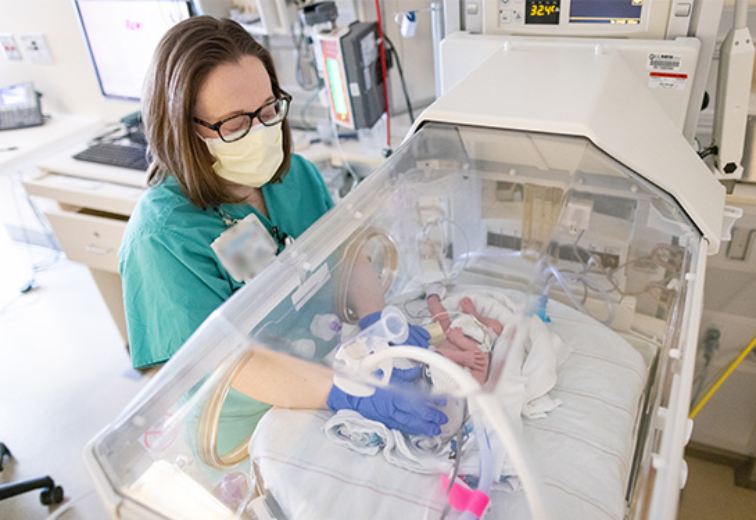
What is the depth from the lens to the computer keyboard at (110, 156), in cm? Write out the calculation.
Opposite edges: (74, 155), (148, 165)
True span parallel to the image plane ≈ 30.7 cm
Span in pixels = √((148 − 74)² + (165 − 155)²) = 75 px
Focal length ≈ 560 px
Distance from the camera = focal length × true span ÷ span in pixels = 560 × 30.7 ÷ 75 = 229.2 cm
